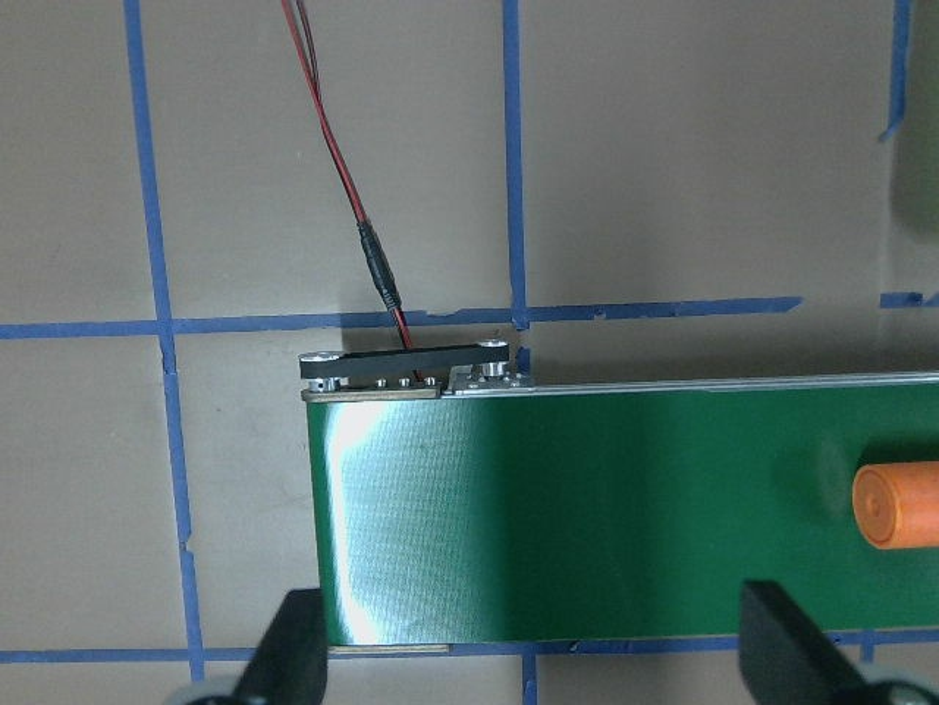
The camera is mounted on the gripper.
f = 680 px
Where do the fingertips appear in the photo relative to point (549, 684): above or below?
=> above
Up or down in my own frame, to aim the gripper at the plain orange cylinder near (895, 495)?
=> down
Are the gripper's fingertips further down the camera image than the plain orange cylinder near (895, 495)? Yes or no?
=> yes
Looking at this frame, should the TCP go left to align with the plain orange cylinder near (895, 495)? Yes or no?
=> no
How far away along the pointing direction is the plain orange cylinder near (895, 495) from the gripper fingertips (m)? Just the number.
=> 0.202
